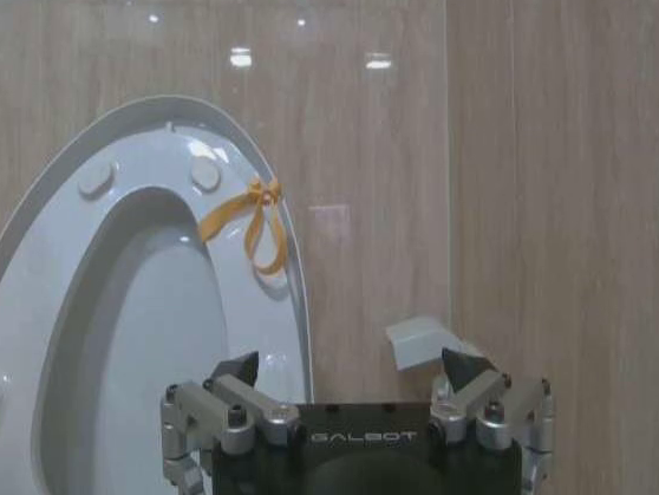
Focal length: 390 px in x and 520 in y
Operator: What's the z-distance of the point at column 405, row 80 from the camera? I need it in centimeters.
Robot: 76.1
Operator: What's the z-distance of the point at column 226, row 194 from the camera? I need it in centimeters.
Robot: 45.8
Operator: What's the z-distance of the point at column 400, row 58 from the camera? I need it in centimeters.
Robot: 76.2
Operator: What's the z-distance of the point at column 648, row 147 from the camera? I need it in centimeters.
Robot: 30.9
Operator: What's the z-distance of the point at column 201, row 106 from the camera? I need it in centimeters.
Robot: 52.2
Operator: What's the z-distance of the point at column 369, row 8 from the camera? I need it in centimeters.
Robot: 76.3
